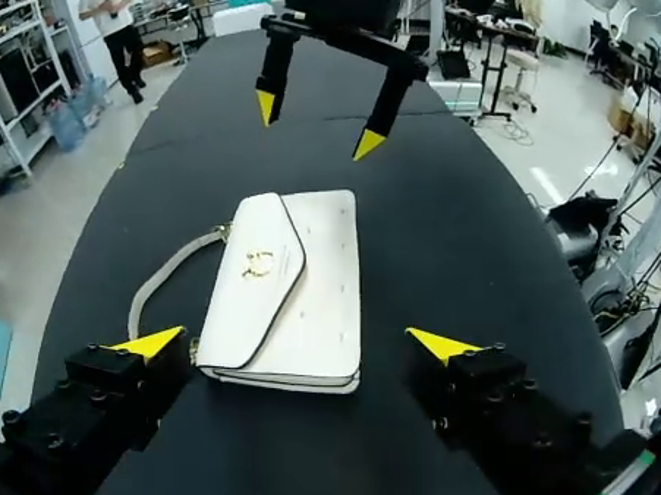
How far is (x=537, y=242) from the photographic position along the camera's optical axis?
0.354m

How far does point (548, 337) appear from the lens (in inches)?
10.75

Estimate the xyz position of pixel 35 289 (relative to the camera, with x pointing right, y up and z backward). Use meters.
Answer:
(-1.718, -0.294, -1.202)

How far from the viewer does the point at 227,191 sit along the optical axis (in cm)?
43.0

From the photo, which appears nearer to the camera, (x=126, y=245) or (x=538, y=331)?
(x=538, y=331)

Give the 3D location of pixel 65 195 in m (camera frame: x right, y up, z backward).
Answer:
(-2.082, 0.380, -1.765)

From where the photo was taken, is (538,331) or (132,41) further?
(132,41)

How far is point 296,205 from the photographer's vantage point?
1.064ft

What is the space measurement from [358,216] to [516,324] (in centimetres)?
23.5

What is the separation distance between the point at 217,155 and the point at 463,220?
0.403 meters

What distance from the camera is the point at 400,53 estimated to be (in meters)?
0.210

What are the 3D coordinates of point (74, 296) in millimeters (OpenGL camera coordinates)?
(-342, -75, -310)

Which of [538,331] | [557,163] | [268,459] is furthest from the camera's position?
[557,163]

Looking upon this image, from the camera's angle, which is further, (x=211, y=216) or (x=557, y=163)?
(x=557, y=163)

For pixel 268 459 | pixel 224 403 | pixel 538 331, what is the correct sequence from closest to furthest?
pixel 268 459
pixel 224 403
pixel 538 331

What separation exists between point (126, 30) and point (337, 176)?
10.689 feet

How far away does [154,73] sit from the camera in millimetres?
3553

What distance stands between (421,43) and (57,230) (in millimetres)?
3001

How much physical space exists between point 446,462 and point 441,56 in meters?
2.185

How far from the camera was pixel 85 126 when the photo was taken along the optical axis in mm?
2349

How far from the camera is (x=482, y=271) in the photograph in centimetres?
33.3

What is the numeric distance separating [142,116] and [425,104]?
119.28 inches

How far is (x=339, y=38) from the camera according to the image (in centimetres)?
21.3
